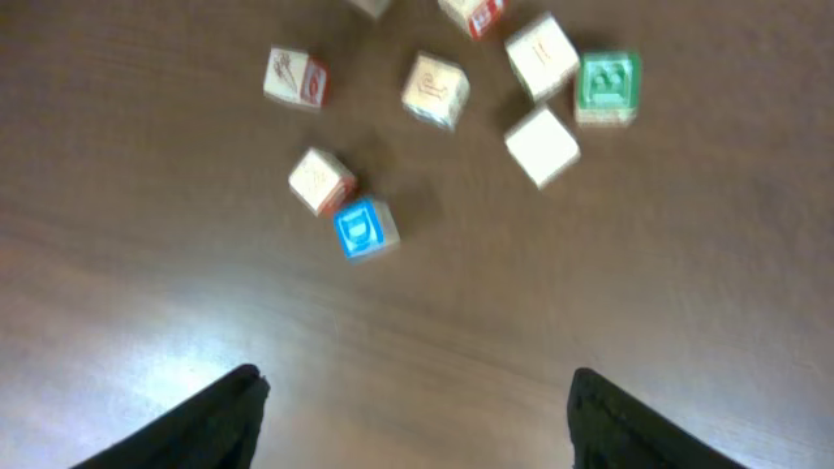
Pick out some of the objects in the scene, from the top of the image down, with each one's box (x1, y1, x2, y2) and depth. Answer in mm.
1. white cube: [506, 13, 580, 102]; 239 mm
2. white cube: [263, 48, 328, 109]; 286 mm
3. green and white cube: [575, 52, 641, 125]; 232 mm
4. white cube: [401, 53, 469, 130]; 258 mm
5. white cube: [506, 107, 580, 189]; 242 mm
6. white cube: [289, 149, 357, 215]; 283 mm
7. blue and white cube: [334, 198, 400, 261]; 275 mm

